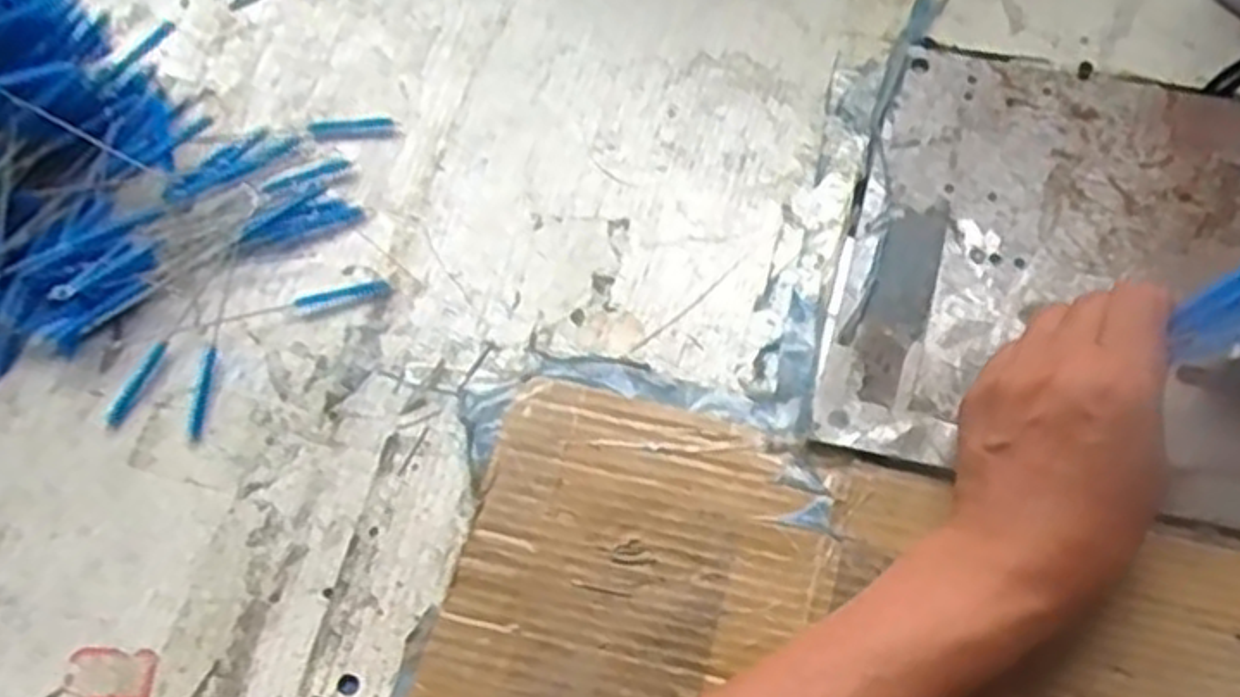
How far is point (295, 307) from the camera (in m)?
0.477
